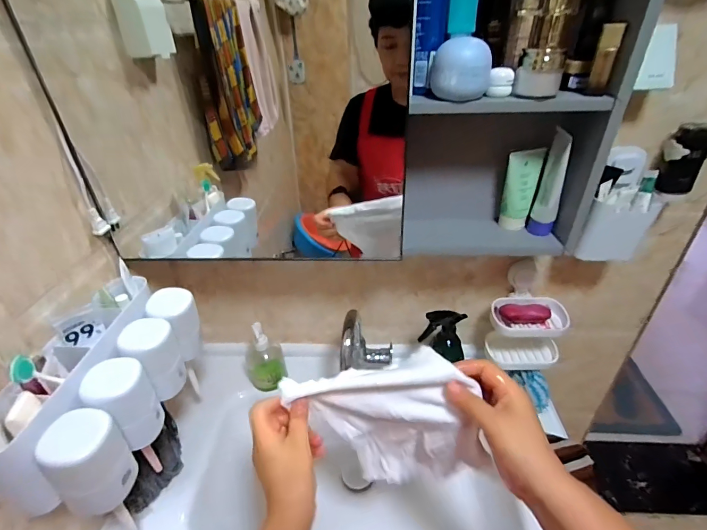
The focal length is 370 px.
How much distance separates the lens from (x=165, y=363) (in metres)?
0.524

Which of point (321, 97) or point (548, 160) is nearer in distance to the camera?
point (548, 160)

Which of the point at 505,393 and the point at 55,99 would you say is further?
the point at 55,99

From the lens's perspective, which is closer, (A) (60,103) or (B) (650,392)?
(A) (60,103)

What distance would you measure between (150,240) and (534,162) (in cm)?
64.2

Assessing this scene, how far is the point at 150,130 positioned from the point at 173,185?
11.3 cm

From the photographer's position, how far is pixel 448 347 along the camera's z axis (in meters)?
0.733

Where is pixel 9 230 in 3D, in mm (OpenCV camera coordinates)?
(-403, -41, 434)

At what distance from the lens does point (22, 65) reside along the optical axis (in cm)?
43.8

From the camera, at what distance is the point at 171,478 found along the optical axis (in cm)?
63.5

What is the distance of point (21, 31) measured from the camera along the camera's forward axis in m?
0.432

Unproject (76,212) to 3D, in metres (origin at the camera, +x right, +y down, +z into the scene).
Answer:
(-0.392, -0.074, 0.526)

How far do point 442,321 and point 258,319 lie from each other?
39.8cm

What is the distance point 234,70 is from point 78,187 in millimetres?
509

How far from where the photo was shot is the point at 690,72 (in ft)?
1.656

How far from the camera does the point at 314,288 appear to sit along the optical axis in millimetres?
792

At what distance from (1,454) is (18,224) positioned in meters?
0.254

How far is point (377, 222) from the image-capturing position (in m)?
0.777

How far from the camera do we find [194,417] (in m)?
0.729

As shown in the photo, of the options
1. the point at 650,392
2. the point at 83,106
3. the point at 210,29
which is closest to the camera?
the point at 83,106

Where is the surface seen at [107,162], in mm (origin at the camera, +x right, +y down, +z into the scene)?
(-384, -161, 580)

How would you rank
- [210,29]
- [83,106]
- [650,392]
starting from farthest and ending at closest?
1. [650,392]
2. [210,29]
3. [83,106]

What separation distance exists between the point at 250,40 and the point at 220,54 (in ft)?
0.724
